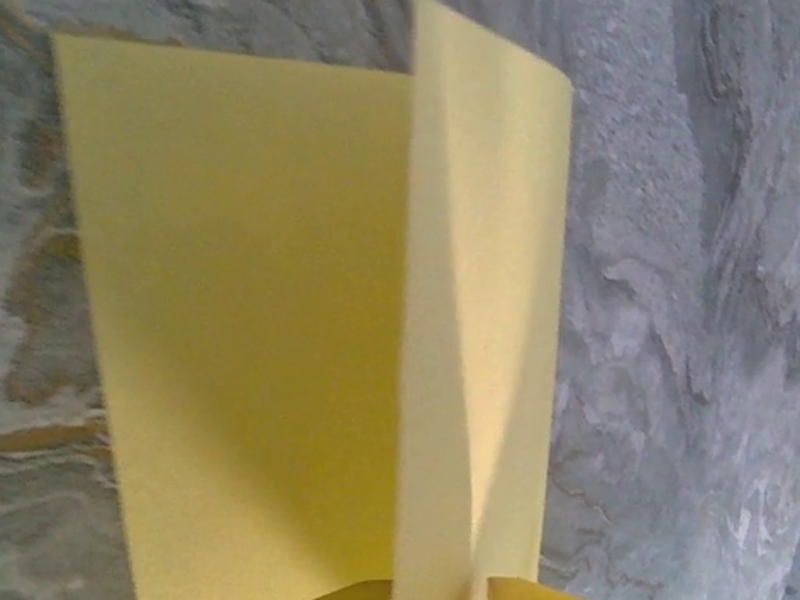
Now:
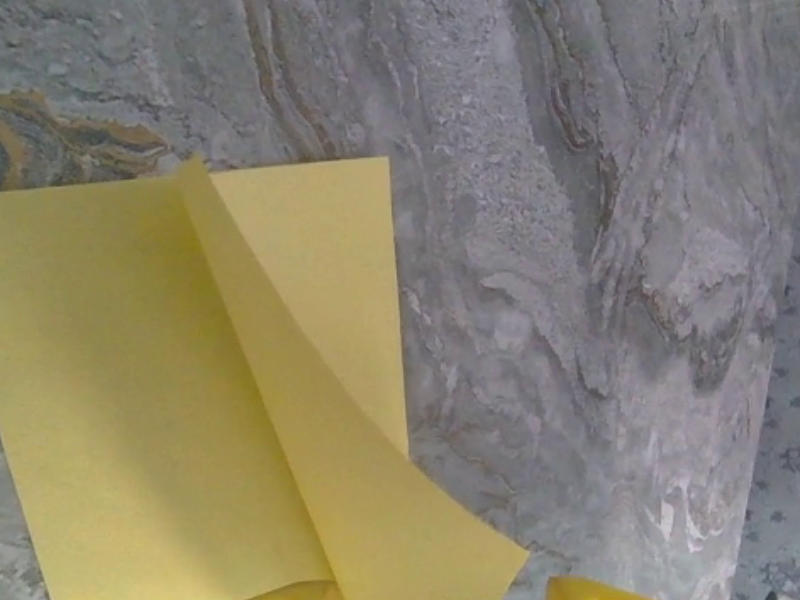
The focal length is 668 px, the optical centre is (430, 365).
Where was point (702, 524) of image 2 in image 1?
[772, 525]
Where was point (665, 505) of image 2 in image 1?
[744, 511]
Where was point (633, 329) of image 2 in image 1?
[741, 320]
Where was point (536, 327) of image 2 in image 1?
[653, 326]
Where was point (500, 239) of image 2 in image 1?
[629, 217]
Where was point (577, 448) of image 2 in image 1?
[675, 463]
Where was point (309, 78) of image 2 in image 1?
out of view
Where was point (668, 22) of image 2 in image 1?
out of view
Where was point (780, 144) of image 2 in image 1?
out of view
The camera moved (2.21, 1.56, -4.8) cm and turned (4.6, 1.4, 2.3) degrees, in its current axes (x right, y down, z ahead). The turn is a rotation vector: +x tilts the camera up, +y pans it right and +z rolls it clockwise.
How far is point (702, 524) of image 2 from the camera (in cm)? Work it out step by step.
Same point in image 1: (772, 525)
Lens distortion: small
With the camera's turn undone = (772, 525) rotated by (-4.6, -1.4, -2.3) degrees = (766, 567)
Disparity in x = 766 − 702 = 64 px
Pixels from centre = 766 − 430 = 336 px
Depth = (focal length × move right − pixels from centre × move ahead) ÷ disparity = (668 × 2.21 − 336 × (-4.8)) ÷ 64 = (1476.28 − (-1612.8)) ÷ 64 = 3089.08 ÷ 64 = 48.3 cm
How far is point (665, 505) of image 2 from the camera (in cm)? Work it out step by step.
Same point in image 1: (744, 511)
Lens distortion: small
With the camera's turn undone = (744, 511) rotated by (-4.6, -1.4, -2.3) degrees = (737, 554)
Disparity in x = 737 − 665 = 72 px
Pixels from centre = 737 − 430 = 307 px
Depth = (focal length × move right − pixels from centre × move ahead) ÷ disparity = (668 × 2.21 − 307 × (-4.8)) ÷ 72 = (1476.28 − (-1473.6)) ÷ 72 = 2949.88 ÷ 72 = 41.0 cm
